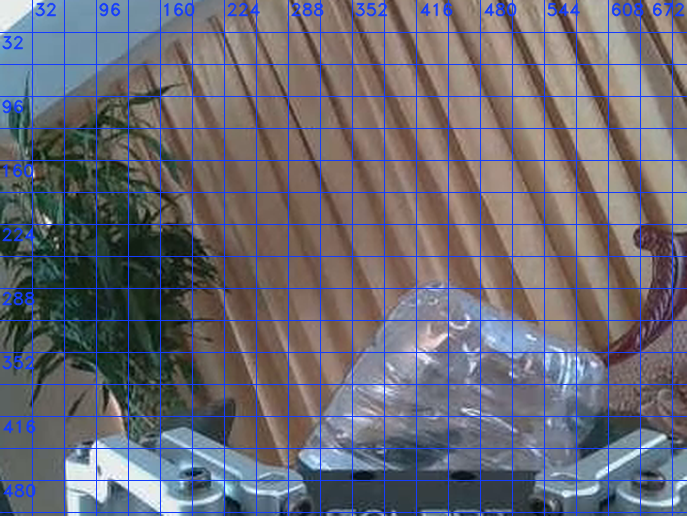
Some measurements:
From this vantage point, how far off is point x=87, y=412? 293 cm
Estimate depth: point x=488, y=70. 227 cm
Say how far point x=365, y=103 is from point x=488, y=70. 46 cm
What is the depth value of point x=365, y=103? 248 cm
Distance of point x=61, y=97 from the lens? 272 cm
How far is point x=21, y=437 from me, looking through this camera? 264 cm
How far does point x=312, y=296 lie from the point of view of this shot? 266 cm
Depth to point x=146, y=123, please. 282 cm
